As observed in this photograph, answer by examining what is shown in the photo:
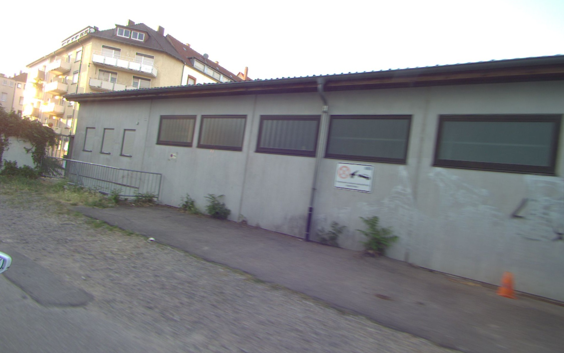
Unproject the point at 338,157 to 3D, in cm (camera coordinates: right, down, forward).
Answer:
(132, -61, 689)

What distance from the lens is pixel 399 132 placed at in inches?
247

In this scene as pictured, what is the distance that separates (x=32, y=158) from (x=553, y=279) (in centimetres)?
1683

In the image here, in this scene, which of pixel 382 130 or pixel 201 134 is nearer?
pixel 382 130

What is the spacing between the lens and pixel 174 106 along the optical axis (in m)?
10.1

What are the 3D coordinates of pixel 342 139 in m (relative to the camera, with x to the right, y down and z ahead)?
(1.42, -1.02, 6.91)

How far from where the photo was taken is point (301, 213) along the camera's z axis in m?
7.28

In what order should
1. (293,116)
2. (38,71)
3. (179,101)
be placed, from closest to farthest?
(293,116) < (179,101) < (38,71)

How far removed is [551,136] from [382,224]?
3.24 meters

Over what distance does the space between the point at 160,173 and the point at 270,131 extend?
465cm

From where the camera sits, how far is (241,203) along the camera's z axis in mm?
8263

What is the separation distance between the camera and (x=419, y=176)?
19.6ft

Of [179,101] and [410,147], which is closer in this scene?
[410,147]

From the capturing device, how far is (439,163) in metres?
5.83

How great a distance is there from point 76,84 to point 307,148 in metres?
41.5

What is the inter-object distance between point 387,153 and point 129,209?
706 centimetres

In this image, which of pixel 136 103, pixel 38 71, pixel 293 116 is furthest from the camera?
pixel 38 71

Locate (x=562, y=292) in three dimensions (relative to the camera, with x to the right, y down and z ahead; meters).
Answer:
(4.58, 1.70, 4.75)

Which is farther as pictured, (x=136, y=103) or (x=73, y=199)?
(x=136, y=103)

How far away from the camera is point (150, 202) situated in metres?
9.59

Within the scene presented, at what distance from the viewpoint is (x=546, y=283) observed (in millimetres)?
4864

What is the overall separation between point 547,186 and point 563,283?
153 cm

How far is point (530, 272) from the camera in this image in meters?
4.98
